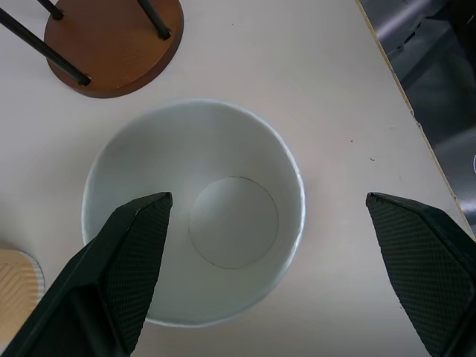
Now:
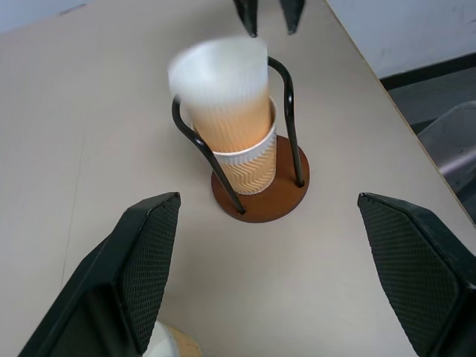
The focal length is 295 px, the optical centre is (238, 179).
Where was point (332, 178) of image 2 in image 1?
[226, 23]
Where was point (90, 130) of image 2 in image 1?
out of view
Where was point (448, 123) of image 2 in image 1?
out of view
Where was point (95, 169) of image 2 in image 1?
out of view
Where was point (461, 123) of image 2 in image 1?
out of view
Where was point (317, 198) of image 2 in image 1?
[206, 54]
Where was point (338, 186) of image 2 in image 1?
[233, 34]
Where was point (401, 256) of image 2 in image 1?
on the gripper
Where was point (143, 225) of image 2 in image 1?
on the gripper
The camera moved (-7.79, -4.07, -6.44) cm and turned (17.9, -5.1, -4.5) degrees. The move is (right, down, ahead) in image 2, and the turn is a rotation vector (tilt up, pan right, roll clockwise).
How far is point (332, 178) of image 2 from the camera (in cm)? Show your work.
Same point in image 1: (226, 23)
Lens distortion: small
With the camera's turn undone = (226, 23) rotated by (-17.9, 5.1, 4.5) degrees = (260, 128)
Disparity in x = 260 - 332 = -72 px
Pixels from centre = 260 - 238 = 22 px
Depth = (focal length * move right - pixels from centre * move ahead) / disparity = (295 * (-7.79) - 22 * (-6.44)) / (-72) = (-2298.05 - (-141.68)) / (-72) = -2156.37 / (-72) = 29.9 cm
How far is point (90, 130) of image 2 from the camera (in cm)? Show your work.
Same point in image 1: out of view, so can't triangulate
Depth by eye: about 40.6 cm
